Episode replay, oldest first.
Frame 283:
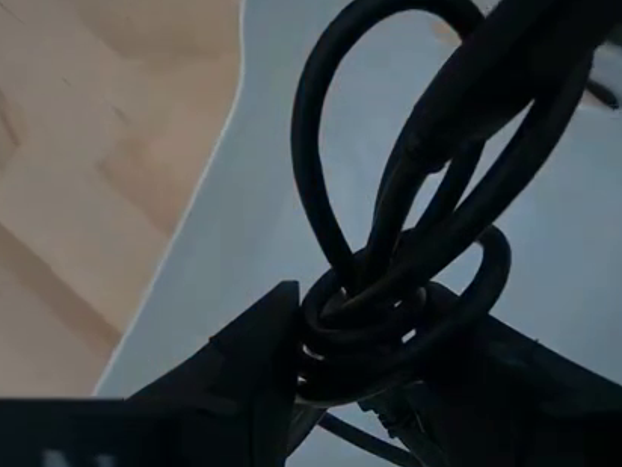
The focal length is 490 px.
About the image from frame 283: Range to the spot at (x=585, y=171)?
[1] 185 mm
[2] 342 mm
1
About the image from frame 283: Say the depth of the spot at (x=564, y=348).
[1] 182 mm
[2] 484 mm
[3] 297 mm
1
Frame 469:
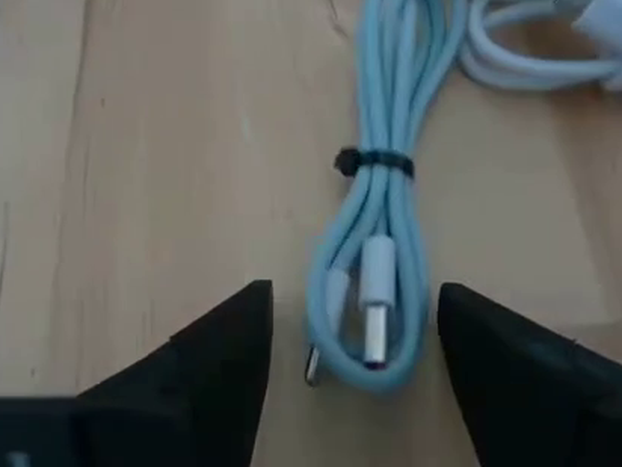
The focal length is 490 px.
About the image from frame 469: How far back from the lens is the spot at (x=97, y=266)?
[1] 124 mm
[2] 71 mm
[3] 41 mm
1
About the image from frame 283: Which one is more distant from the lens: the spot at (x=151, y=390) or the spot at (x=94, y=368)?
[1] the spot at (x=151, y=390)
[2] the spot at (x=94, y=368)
2
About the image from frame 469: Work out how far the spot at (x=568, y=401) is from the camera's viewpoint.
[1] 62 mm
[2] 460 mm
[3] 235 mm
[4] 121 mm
1
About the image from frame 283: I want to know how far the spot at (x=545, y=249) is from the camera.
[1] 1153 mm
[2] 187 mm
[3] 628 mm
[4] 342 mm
2
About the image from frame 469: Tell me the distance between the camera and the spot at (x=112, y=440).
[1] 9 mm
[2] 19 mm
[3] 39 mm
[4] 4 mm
3
